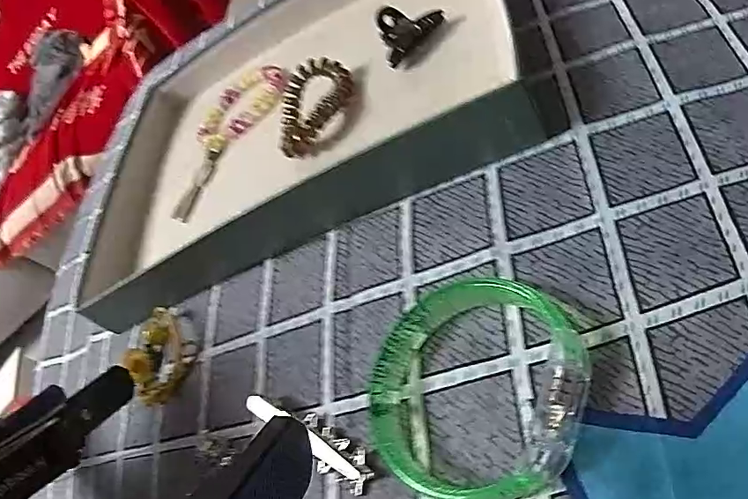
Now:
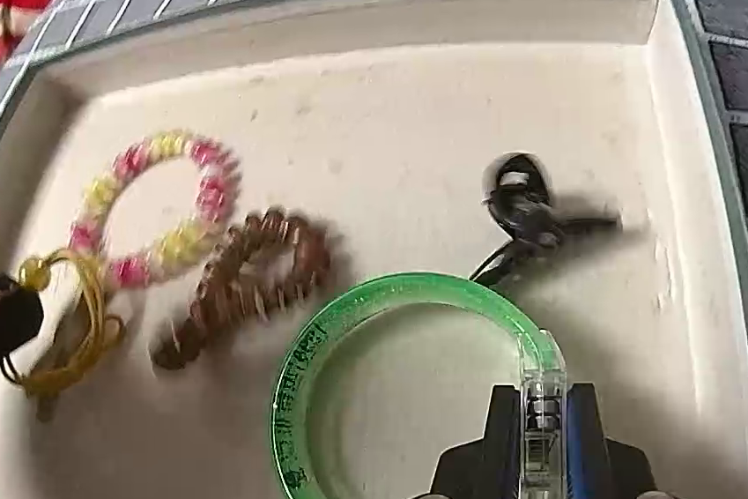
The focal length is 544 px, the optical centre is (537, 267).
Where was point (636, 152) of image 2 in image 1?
[491, 8]
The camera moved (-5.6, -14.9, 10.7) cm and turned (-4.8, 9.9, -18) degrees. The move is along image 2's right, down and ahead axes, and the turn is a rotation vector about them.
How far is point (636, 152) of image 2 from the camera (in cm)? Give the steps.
In image 1: (491, 8)
Lens distortion: too large to triangulate
Depth by eye ≈ 16.9 cm
